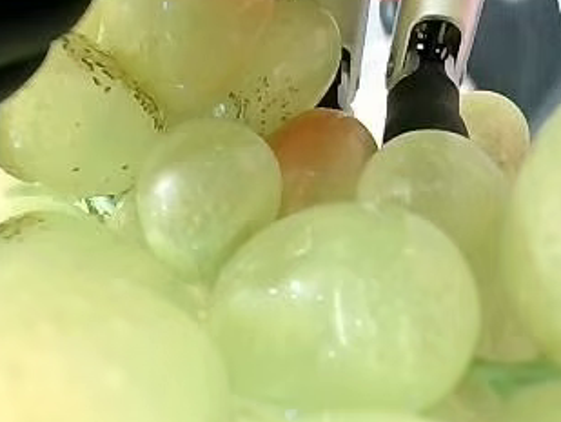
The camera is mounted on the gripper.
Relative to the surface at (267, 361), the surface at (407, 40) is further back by 8.1 cm.
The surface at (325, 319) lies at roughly 6.1 cm from the camera.
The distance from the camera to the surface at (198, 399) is 6.3 cm.
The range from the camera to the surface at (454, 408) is 6.7 cm.
